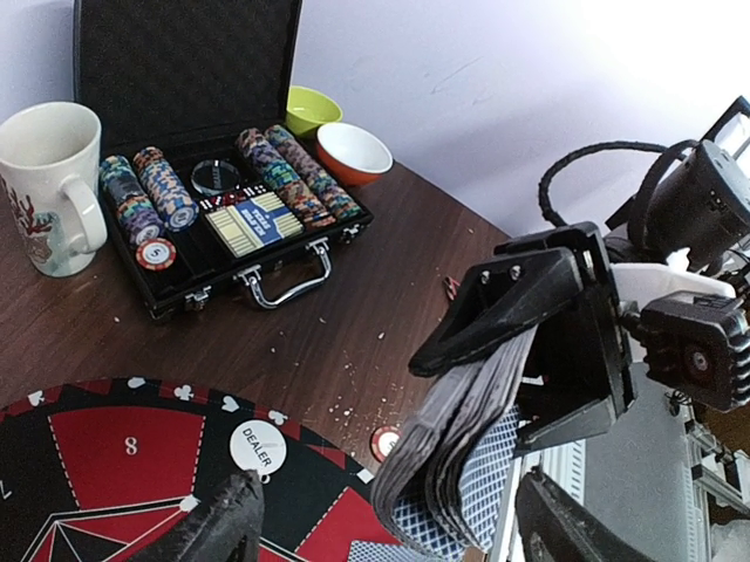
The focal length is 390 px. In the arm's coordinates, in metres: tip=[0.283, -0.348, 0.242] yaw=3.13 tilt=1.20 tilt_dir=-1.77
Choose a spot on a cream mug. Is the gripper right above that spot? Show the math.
Cream mug: pixel (63, 192)
Going straight down, the gripper lands at: (260, 541)
Error right in the picture ≈ -0.212 m
Error up in the picture ≈ 0.173 m
Picture right, in the arm's axes = (cos(yaw), sin(yaw)) = (cos(3.13), sin(3.13)) = (-1.000, 0.012)
Picture up, in the arm's axes = (-sin(yaw), cos(yaw)) = (-0.012, -1.000)
Move = error right × picture right + error up × picture up = -0.212 × (-1.000, 0.012) + 0.173 × (-0.012, -1.000) = (0.210, -0.176) m
New position = tip + move = (0.283, -0.348) + (0.210, -0.176) = (0.493, -0.524) m
Distance to move = √(0.210² + (-0.176)²) = 0.274 m
Lined up (within 0.02 m)? 0.274 ≥ 0.02, so no
